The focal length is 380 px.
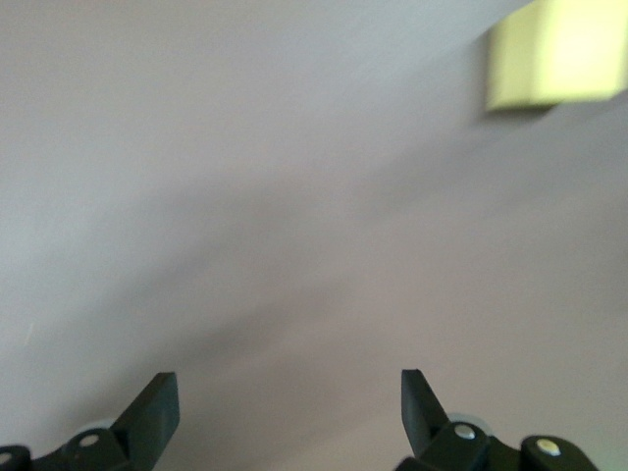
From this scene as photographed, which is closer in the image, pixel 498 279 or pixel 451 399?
pixel 498 279

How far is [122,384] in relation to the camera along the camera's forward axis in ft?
1.187

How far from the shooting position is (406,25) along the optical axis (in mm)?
291

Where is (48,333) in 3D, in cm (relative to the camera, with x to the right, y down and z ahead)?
(-24.4, 8.8, 34.3)

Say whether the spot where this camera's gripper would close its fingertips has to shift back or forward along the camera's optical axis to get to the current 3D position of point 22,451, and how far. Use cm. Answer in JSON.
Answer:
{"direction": "back", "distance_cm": 6.6}

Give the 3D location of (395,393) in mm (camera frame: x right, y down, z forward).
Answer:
(80, 158, 381)

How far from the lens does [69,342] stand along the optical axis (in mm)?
347

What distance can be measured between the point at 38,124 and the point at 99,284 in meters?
0.138

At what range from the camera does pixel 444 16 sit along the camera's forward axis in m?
0.291

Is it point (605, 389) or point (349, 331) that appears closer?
point (349, 331)

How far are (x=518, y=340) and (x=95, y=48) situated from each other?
0.448 metres

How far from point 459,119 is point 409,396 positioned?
250mm

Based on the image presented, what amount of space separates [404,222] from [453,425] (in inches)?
9.36

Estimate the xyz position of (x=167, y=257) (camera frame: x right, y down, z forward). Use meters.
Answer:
(-0.130, 0.018, 0.330)

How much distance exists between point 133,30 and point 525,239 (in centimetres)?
36.8

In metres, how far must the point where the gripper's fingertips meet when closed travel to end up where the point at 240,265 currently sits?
0.184

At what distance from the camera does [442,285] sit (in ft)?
1.154

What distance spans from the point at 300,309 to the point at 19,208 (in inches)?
9.91

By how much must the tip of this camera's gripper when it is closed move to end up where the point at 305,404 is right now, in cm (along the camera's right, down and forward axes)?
(0.0, 10.8, 21.5)

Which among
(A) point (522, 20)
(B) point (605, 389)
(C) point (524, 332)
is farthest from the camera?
(B) point (605, 389)

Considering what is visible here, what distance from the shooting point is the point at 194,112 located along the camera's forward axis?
0.299 meters

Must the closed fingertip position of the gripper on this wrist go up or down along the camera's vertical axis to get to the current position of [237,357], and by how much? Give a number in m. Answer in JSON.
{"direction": "down", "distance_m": 0.055}

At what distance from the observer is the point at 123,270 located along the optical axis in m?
0.331

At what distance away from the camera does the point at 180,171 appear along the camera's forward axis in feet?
1.019

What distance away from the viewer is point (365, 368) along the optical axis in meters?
0.371

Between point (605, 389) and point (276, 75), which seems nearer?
point (276, 75)

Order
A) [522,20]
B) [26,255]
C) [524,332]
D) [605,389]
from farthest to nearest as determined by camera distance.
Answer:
1. [605,389]
2. [524,332]
3. [26,255]
4. [522,20]
